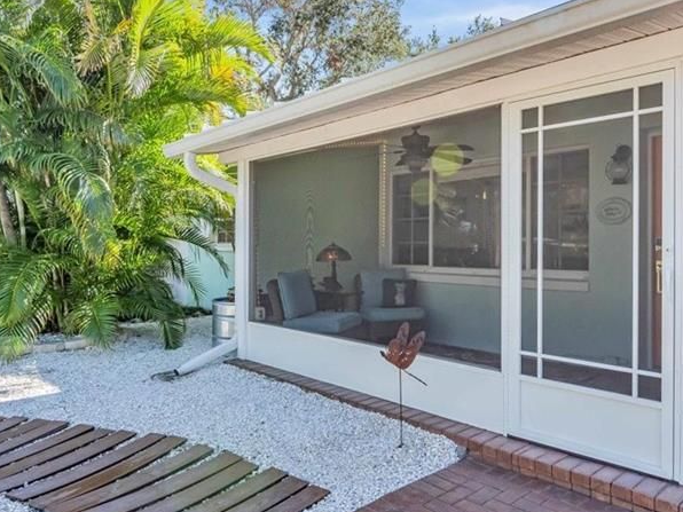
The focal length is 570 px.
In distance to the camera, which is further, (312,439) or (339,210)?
(339,210)

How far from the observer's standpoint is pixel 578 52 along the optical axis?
345 centimetres

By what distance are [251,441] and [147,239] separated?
4618 mm

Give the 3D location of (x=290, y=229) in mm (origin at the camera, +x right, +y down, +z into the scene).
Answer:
(-564, -295, 6455)

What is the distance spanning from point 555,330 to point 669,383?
769 millimetres

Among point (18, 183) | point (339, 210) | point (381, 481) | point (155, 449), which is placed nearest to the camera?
point (381, 481)

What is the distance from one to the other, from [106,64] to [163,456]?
5092 millimetres

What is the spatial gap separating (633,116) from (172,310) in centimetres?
656

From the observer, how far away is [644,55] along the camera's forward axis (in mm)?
3203

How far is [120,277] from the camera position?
8.10 metres

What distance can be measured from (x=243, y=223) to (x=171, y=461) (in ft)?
11.0

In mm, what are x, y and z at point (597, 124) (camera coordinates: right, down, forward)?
(1616, -828, 3478)

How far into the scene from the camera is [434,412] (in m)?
4.60

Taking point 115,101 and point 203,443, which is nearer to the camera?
point 203,443

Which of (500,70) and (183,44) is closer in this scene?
(500,70)

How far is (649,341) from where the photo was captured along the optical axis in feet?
10.7

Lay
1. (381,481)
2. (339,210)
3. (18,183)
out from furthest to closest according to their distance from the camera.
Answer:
(18,183)
(339,210)
(381,481)

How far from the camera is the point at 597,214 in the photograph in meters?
3.45

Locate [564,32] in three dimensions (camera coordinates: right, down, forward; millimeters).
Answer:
(1213, -1211, 3014)

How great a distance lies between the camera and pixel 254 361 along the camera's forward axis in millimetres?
6842

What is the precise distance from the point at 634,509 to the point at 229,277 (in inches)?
343

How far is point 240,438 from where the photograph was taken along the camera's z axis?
4.57 metres

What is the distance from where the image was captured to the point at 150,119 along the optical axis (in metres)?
7.97
